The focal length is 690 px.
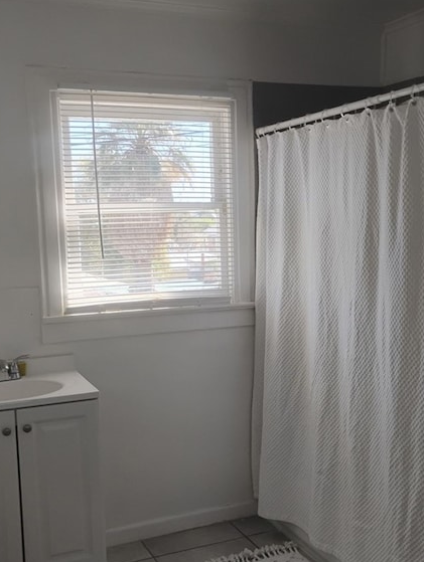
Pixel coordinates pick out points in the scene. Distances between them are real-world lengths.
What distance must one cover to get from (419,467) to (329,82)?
2.01 metres

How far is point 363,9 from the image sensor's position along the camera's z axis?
327 centimetres

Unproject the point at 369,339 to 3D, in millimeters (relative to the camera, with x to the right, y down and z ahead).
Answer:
(577, 215, 2519)

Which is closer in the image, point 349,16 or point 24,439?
point 24,439

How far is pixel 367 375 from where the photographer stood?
254cm

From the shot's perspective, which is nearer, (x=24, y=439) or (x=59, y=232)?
(x=24, y=439)

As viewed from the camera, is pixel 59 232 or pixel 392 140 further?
pixel 59 232

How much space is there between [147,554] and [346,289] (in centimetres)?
152

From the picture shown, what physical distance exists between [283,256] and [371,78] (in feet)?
3.76

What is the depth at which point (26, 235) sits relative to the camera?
9.69 ft

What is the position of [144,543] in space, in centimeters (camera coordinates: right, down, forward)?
(-32, 123, 318)

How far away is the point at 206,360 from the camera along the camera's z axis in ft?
10.9

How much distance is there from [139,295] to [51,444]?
0.87 m

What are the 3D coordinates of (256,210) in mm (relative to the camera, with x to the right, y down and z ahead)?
(216, -341, 3372)

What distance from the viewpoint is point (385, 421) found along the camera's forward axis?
243 centimetres

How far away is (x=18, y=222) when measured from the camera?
2.94 m

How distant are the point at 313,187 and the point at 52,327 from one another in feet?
4.15

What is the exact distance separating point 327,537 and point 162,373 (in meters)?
1.04

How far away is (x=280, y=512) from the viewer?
315 cm

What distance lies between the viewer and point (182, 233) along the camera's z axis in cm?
326

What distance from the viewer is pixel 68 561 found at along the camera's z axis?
2.61 m
